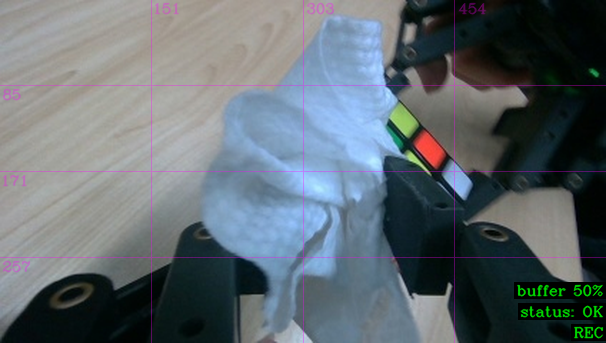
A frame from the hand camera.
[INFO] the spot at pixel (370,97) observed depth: 3.9 inches
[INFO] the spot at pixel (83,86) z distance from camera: 8.1 inches
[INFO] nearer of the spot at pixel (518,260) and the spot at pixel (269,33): the spot at pixel (518,260)
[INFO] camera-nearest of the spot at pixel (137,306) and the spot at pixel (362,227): the spot at pixel (137,306)
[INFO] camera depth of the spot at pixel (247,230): 2.8 inches
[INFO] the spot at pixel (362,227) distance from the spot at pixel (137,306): 2.2 inches
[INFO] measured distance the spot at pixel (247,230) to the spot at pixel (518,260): 2.2 inches
